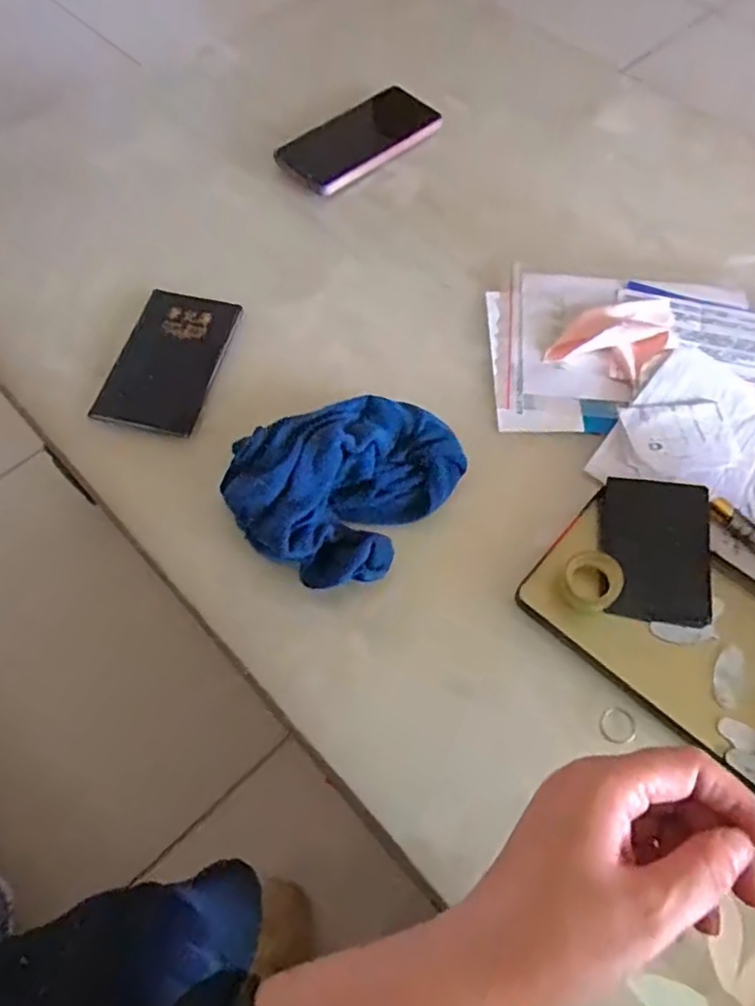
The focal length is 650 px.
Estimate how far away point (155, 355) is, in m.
0.50
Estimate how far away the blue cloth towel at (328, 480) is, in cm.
44.3
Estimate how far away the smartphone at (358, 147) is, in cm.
62.6
